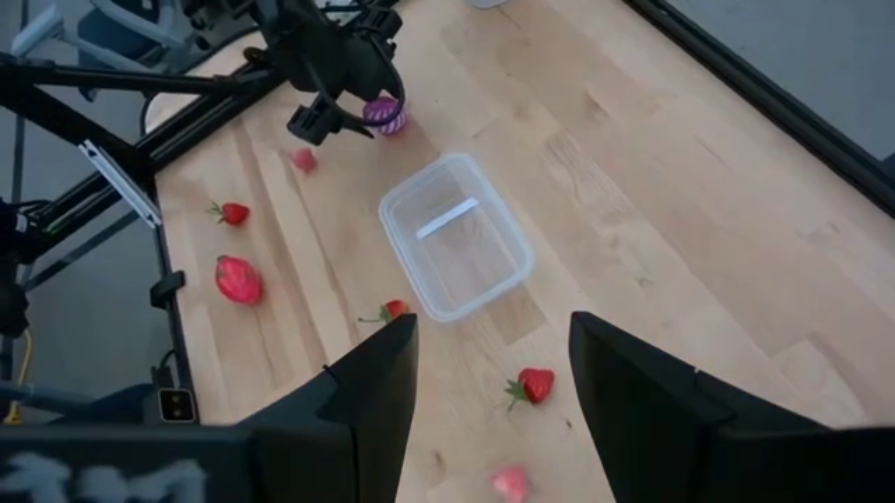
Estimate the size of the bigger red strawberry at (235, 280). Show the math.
True span ≈ 5.3 cm
Edge pixels: (216, 280), (260, 280)
Span in pixels = 260 - 216 = 44 px
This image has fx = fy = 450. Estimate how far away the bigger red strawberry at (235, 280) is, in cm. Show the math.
Distance = focal length · true span / span in pixels = 450 · 5.3 / 44 = 54.2 cm
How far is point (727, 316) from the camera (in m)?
0.403
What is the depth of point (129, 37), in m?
1.874
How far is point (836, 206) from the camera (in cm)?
40.6
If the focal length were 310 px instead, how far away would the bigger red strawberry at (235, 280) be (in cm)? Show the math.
Distance = focal length · true span / span in pixels = 310 · 5.3 / 44 = 37.3 cm
